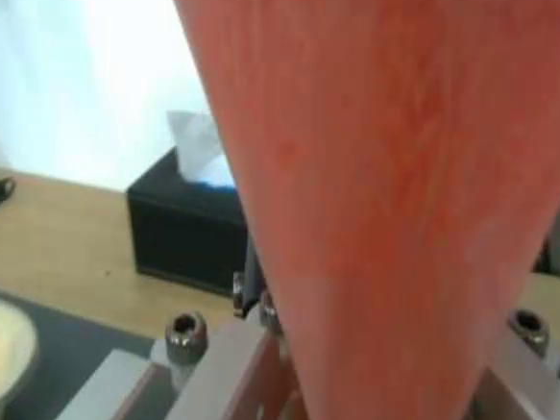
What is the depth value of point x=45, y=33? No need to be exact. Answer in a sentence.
Seen from the camera, point x=45, y=33 lies at a depth of 751 mm.
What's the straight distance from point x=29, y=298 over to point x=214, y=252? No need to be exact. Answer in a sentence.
Point x=29, y=298 and point x=214, y=252 are 251 mm apart.
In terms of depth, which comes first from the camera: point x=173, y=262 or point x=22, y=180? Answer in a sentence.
Looking at point x=173, y=262 and point x=22, y=180, the camera sits closer to point x=173, y=262.
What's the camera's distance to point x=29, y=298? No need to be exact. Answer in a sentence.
The estimated depth of point x=29, y=298 from the camera is 605 mm.
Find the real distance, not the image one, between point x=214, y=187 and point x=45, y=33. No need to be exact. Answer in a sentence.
distance from point x=214, y=187 to point x=45, y=33 is roughly 386 mm
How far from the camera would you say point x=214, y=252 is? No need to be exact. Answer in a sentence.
Seen from the camera, point x=214, y=252 lies at a depth of 575 mm.
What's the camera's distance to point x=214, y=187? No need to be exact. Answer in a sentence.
Point x=214, y=187 has a depth from the camera of 601 mm.
